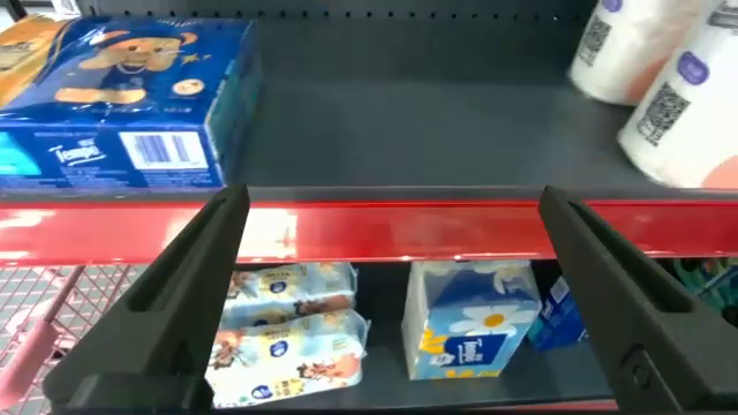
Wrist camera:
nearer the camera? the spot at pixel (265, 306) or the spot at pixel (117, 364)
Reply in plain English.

Going with the spot at pixel (117, 364).

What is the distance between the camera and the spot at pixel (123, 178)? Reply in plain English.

The spot at pixel (123, 178) sits about 20.8 cm away.

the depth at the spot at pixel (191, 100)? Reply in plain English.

The spot at pixel (191, 100) sits about 19.8 cm away.

